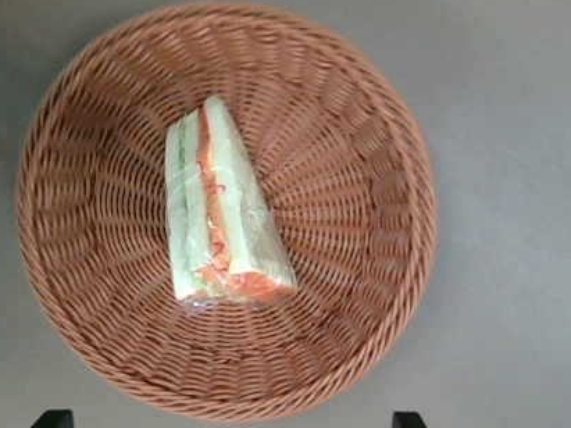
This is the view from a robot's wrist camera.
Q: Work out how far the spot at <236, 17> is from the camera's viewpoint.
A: 346 mm
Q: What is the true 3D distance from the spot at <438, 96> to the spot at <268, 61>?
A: 126 mm
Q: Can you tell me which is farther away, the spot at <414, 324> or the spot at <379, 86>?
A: The spot at <414, 324>
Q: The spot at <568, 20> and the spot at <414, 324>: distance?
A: 247 mm
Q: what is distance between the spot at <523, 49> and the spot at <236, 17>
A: 205 mm
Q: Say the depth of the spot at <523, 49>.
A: 392 mm
